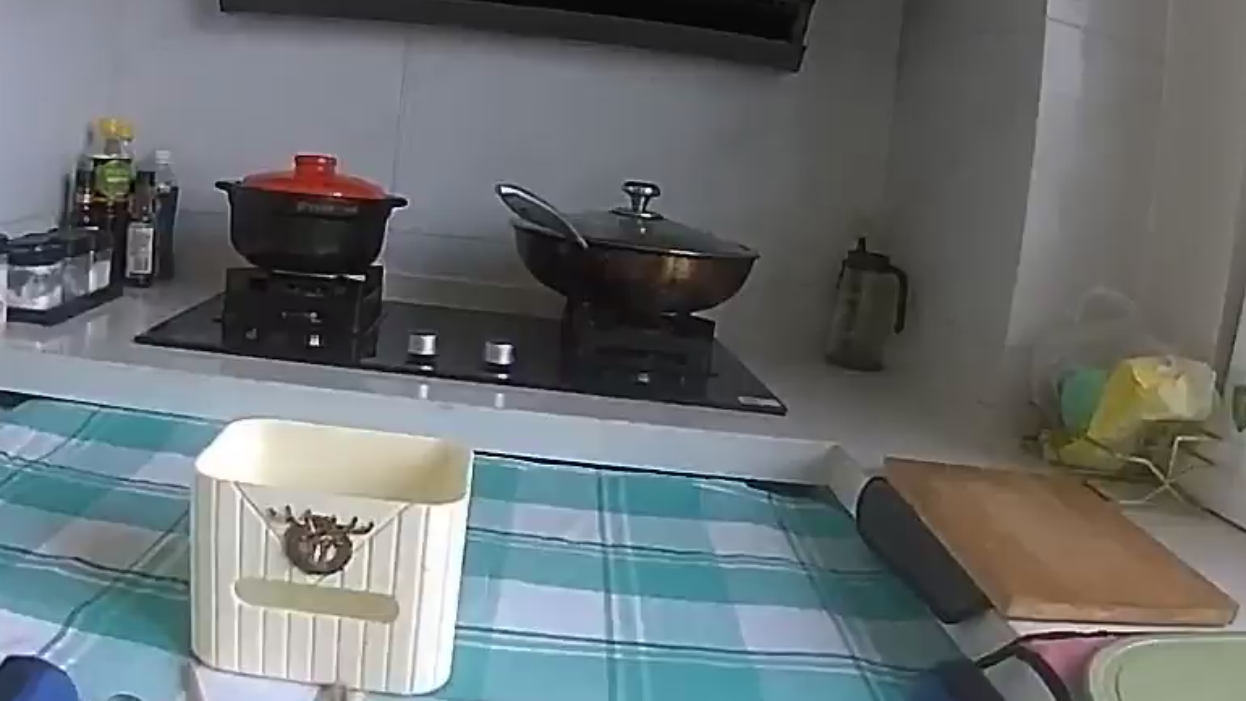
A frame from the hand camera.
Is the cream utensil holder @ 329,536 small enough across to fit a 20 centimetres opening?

yes

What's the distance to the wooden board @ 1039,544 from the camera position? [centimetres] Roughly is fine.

Around 68 centimetres.

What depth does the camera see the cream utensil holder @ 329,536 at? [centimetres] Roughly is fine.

The cream utensil holder @ 329,536 sits about 54 centimetres away.

